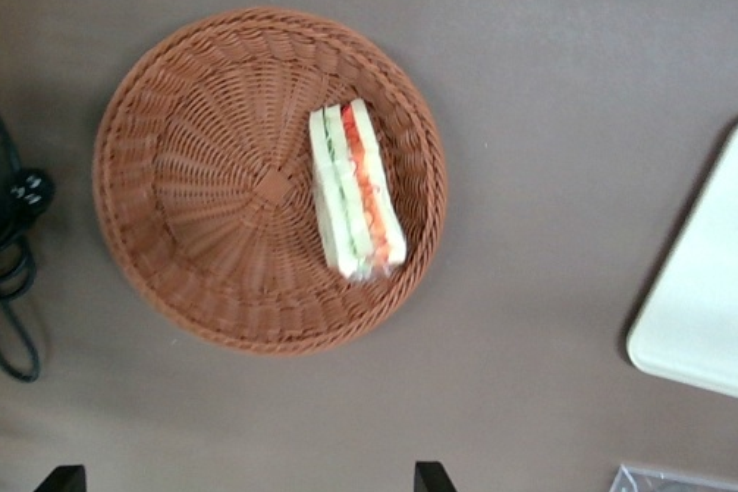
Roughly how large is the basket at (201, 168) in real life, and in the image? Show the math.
Physical span: about 28.8 cm
Edges: (94, 182), (445, 182)
Apparent span = 445 - 94 = 351 px
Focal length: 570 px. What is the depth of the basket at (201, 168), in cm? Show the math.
Depth = focal length * physical span / apparent span = 570 * 28.8 / 351 = 46.8 cm
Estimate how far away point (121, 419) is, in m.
0.61
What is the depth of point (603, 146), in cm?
49.9
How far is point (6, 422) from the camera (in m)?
0.61
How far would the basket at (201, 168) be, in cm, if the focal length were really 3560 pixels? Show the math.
Depth = focal length * physical span / apparent span = 3560 * 28.8 / 351 = 292.1 cm
